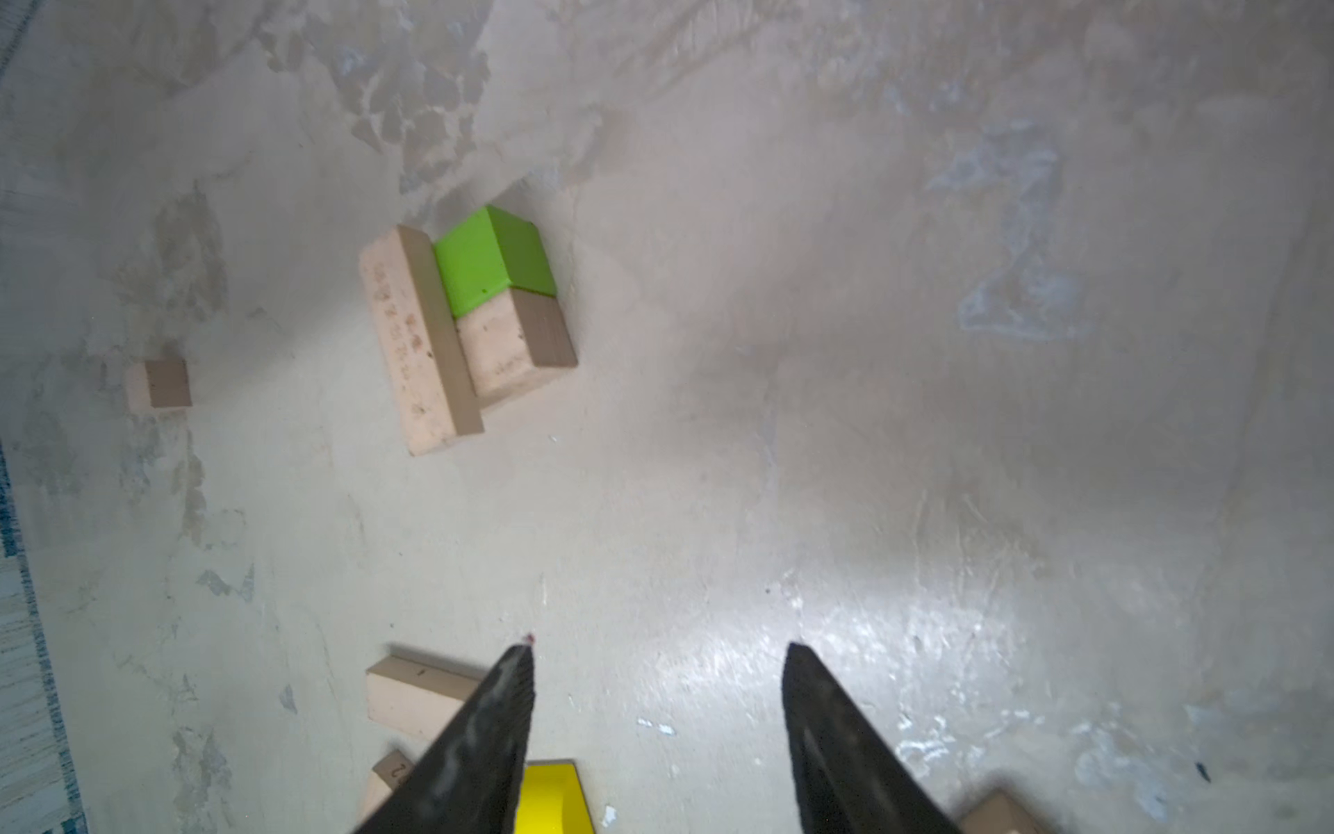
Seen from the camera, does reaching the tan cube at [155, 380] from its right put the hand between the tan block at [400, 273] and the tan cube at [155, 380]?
yes

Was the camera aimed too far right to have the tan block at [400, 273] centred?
yes

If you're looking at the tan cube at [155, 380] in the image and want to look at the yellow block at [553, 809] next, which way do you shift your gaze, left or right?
right

